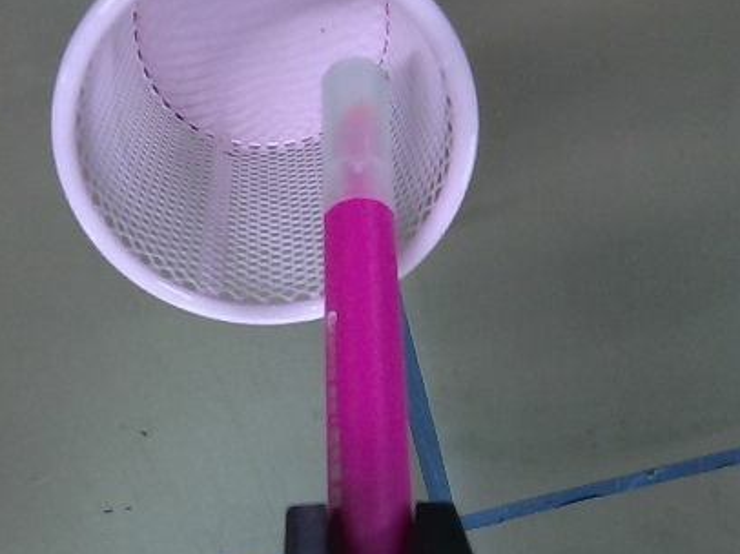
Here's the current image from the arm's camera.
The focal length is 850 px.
How far is the spot at (10, 290) from the spot at (591, 387)? [inches]
approximately 9.1 in
What's the depth to the spot at (150, 434)? [inches]
approximately 13.4 in
dist the spot at (633, 527) to the spot at (418, 88)? [inches]
approximately 10.7 in
Distance of the spot at (633, 527) from the lens? [inches]
approximately 15.9 in
How far into the scene is the spot at (418, 88), counting from the camera? [inches]
approximately 8.5 in
How far does the spot at (123, 239) lie from the point of view of this shot? [inches]
approximately 7.4 in
Which object, the spot at (10, 290) or the spot at (591, 387), has more distance to the camera?
the spot at (591, 387)
I need to know: is the spot at (733, 259) over 20 in from the camera?
nope
